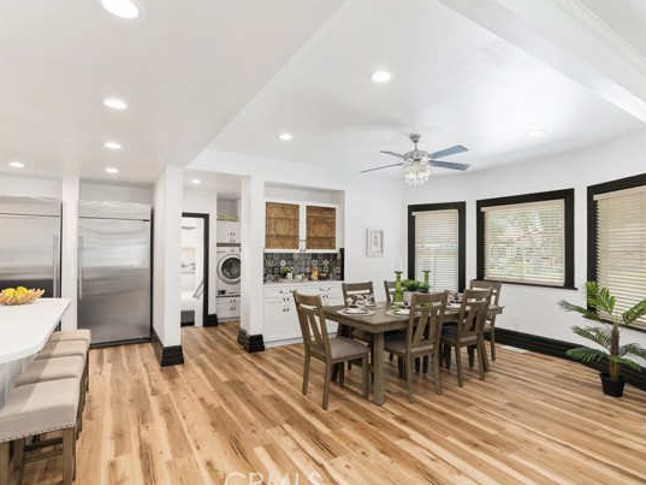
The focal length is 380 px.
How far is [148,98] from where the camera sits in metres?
2.43

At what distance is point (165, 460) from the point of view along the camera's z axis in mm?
2421

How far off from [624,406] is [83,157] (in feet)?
18.4

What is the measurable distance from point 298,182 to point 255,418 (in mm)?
3340

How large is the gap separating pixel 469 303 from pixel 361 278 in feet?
8.23

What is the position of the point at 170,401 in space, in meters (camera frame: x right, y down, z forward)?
(-1.33, 1.39, 3.35)

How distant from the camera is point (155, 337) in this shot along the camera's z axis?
16.6 ft

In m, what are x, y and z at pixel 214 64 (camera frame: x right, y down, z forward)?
(-0.55, -0.91, 1.98)

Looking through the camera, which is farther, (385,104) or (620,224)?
(620,224)

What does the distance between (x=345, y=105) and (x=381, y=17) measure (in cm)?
122

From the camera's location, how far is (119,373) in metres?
4.11

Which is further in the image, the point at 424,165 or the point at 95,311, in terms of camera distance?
the point at 95,311

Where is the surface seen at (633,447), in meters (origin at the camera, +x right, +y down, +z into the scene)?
(2.09, 1.38, 2.51)

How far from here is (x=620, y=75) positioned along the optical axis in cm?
223

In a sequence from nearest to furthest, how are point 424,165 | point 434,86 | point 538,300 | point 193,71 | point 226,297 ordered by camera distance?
1. point 193,71
2. point 434,86
3. point 424,165
4. point 538,300
5. point 226,297

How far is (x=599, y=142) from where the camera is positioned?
4219 millimetres

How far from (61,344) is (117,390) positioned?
1.03 metres

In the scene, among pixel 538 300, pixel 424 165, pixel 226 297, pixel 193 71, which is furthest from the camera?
pixel 226 297

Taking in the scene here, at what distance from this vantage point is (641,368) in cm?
358

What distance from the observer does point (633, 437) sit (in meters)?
2.64

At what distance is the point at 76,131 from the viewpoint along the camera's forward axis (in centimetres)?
316

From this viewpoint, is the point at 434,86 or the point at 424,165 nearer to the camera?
the point at 434,86

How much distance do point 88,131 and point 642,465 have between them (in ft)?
15.0
